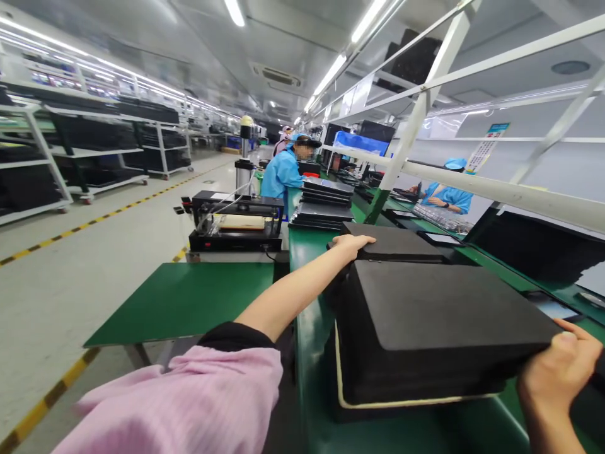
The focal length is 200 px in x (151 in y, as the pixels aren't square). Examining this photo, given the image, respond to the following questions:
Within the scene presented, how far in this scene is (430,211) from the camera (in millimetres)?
1443

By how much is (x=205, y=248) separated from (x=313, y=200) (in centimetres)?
55.2

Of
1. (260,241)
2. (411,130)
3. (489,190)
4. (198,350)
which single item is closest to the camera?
(198,350)

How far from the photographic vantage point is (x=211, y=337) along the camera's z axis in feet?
0.697

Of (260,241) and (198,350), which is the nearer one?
(198,350)

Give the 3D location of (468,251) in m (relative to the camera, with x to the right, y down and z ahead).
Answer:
(0.915, 0.184, 0.939)

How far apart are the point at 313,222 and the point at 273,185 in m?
0.908

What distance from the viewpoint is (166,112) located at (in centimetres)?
303.1

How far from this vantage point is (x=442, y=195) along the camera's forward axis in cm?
185.2

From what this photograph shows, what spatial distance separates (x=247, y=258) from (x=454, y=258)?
105.9 centimetres

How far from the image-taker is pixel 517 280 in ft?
2.280

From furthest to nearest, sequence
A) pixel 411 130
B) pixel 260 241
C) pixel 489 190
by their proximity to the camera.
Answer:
pixel 260 241 > pixel 411 130 > pixel 489 190

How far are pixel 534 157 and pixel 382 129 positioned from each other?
1583 millimetres

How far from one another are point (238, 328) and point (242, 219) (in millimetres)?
898

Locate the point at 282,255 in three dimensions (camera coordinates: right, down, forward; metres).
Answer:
(-0.091, 0.190, 1.057)

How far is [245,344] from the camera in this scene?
7.67 inches

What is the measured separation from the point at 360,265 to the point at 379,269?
0.093ft

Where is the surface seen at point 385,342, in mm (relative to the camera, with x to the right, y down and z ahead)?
(75, 139, 169)

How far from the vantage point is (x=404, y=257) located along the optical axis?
400 millimetres

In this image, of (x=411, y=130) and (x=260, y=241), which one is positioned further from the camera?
(x=260, y=241)

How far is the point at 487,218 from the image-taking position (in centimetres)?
97.0

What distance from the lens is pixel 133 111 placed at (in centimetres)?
267.6
